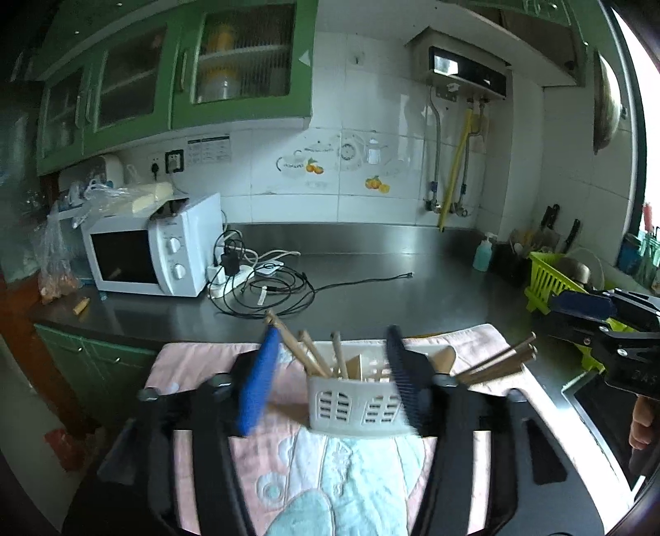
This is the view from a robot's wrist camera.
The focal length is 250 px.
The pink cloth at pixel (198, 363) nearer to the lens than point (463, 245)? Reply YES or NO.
YES
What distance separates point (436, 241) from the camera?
In this image, the depth of point (436, 241) is roughly 103.5 cm.
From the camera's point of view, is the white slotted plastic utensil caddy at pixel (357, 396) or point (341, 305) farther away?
Ranking point (341, 305) and the white slotted plastic utensil caddy at pixel (357, 396) by depth, the farther comes out as point (341, 305).
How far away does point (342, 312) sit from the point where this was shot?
Point (342, 312) appears at a camera distance of 64.2 cm.
